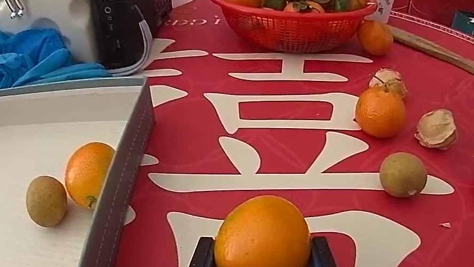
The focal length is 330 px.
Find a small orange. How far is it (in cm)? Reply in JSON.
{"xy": [261, 249], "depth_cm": 10.2}
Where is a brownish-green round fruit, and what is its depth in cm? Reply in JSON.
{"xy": [44, 196], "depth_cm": 14.4}
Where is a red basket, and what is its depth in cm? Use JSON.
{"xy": [282, 31], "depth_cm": 26.9}
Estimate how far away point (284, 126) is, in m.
0.223
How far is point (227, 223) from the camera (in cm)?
11.0
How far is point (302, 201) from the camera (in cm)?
17.8
